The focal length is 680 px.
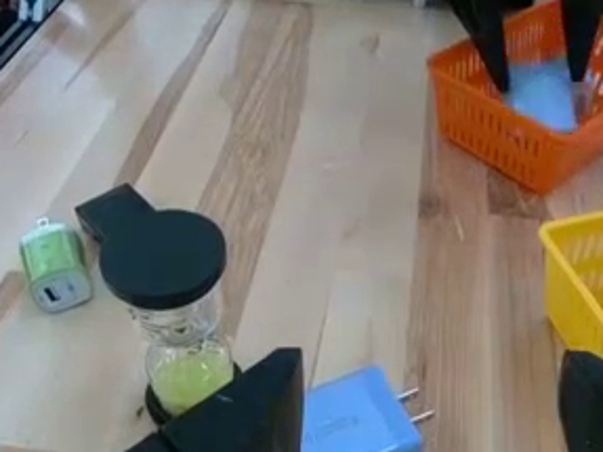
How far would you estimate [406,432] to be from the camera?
0.279 metres

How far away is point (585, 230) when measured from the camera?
328mm

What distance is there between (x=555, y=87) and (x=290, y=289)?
9.44 inches

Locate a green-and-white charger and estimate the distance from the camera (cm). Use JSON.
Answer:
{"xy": [53, 263], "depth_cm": 35.1}

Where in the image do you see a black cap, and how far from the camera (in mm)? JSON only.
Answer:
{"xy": [162, 257], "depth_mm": 257}

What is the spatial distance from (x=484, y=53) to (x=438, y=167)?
3.07 inches

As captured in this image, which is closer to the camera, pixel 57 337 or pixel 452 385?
pixel 452 385

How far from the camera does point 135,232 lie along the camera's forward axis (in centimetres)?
26.7

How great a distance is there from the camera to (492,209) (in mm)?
418

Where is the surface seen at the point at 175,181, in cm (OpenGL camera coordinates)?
(-7.8, 2.7, -44.2)

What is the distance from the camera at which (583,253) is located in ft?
1.098

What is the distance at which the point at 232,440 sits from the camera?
0.073 m

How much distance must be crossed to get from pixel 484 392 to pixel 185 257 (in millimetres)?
162

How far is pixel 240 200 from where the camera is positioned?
428mm

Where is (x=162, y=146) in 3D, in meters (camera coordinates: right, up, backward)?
(-0.091, 0.053, -0.469)

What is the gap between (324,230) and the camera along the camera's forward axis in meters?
0.408

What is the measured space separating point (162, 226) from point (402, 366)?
5.56 inches

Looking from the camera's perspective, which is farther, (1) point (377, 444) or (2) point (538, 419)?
(2) point (538, 419)

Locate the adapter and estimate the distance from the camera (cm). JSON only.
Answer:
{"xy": [547, 91], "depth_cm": 45.8}

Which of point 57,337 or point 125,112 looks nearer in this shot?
point 57,337
